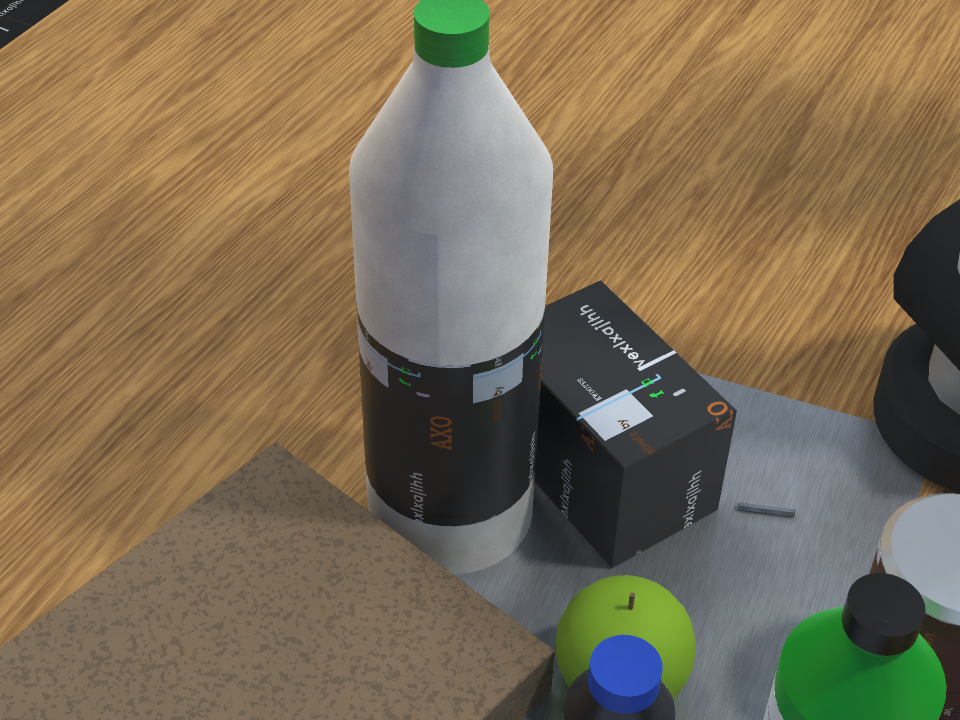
The bottle @ (451,296) from the box @ (625,427), distance, in meters? Just the number.
0.149
quick check: the bottle @ (451,296) or the box @ (625,427) closer to cam?
bottle
What is the Euclidean distance between the spot at pixel (285,360) and the spot at pixel (475,113), in meters? Just the number.
0.322
distance from camera to the spot at pixel (582,146), in meters? Just the number.
1.075
